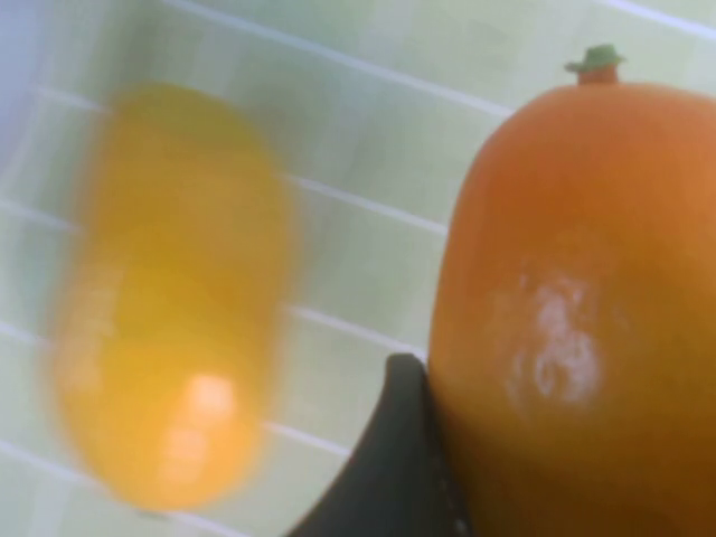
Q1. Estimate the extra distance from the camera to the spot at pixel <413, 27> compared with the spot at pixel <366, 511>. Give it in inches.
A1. The distance from the camera to the spot at pixel <413, 27> minus the distance to the spot at pixel <366, 511> comes out to 5.4 in.

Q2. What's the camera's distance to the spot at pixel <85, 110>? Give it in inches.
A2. In camera coordinates, the spot at pixel <85, 110> has a depth of 8.5 in.

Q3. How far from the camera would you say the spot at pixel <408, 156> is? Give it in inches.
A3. The camera sees the spot at pixel <408, 156> at a depth of 8.3 in.

